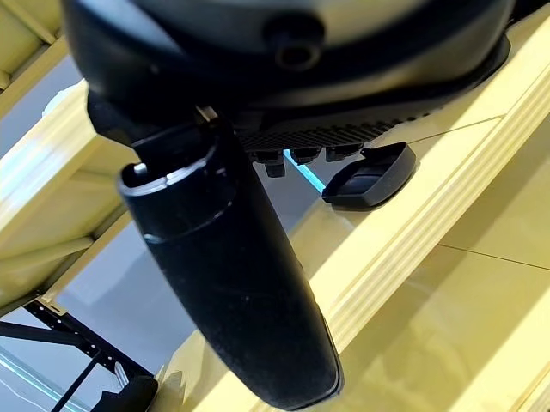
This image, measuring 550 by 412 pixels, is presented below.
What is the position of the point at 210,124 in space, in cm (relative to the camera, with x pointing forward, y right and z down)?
(5.9, -1.4, -2.0)

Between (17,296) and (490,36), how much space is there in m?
0.882

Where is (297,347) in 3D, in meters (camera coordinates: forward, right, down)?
(0.078, 0.007, 0.040)

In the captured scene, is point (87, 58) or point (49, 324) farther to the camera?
point (49, 324)

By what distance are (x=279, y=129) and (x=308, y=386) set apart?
0.269 feet

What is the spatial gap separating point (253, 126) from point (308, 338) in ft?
0.208

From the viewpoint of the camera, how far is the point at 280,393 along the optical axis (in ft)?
0.277

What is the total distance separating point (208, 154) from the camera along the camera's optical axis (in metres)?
0.057

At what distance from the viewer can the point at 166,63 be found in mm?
48

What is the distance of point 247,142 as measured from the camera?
7.2 centimetres

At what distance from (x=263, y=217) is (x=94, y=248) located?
82.1 cm

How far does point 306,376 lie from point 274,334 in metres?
0.024

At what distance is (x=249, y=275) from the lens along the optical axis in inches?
2.54

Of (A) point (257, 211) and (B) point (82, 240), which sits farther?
(B) point (82, 240)

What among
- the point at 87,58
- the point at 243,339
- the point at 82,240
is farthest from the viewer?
the point at 82,240

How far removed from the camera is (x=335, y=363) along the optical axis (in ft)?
0.304

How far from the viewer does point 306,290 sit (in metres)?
0.077

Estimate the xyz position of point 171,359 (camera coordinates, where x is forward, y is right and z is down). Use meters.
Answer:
(0.756, -0.295, 0.422)

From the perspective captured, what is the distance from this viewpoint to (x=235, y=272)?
63 mm

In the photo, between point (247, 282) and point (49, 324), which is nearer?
point (247, 282)

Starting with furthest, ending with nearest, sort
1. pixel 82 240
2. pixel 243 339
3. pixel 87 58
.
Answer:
1. pixel 82 240
2. pixel 243 339
3. pixel 87 58

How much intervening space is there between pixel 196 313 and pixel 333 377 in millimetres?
56

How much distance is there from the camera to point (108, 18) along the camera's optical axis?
0.044 meters
